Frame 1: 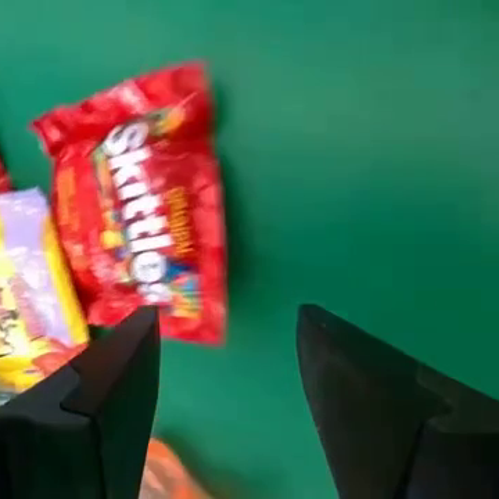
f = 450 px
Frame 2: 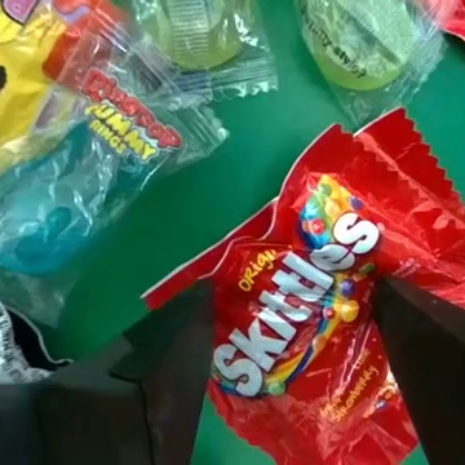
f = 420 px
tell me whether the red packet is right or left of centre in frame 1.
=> left
